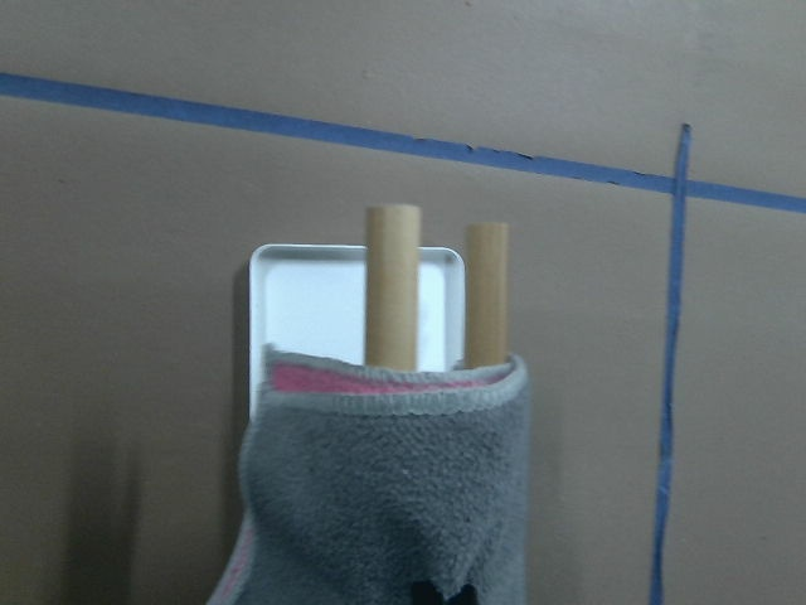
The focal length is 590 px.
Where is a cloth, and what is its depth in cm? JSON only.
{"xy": [384, 478], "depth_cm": 14.4}
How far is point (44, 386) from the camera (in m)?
0.26
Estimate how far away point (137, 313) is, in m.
0.27
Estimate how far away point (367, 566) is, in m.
0.15
